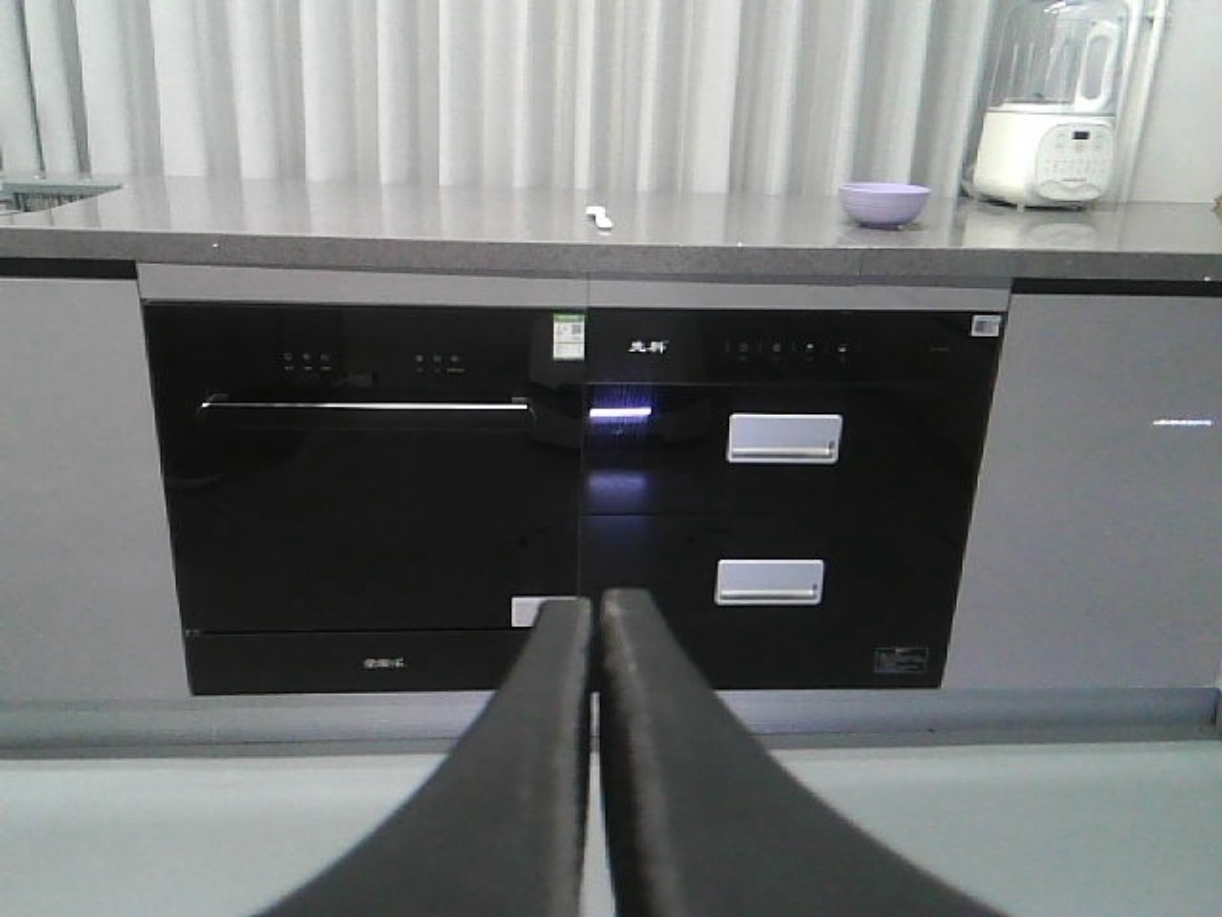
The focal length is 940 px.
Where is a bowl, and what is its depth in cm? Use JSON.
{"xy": [884, 205], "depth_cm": 138.7}
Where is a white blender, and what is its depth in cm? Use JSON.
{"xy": [1045, 153], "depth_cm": 165.3}
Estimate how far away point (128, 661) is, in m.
1.426
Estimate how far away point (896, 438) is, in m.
1.376
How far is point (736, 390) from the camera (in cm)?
133.5
